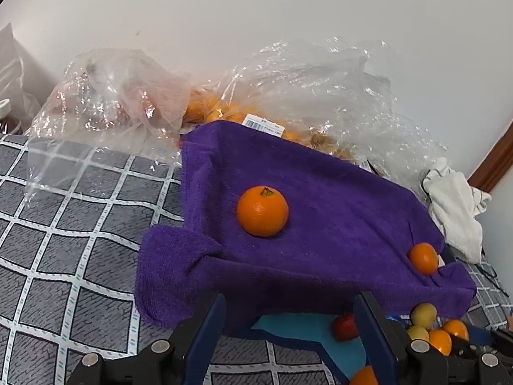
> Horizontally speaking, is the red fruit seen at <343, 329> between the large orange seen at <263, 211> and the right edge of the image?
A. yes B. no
A. yes
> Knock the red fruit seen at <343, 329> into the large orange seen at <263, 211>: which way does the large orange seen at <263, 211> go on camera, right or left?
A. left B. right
A. left
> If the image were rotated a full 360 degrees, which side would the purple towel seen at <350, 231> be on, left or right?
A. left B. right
B. right
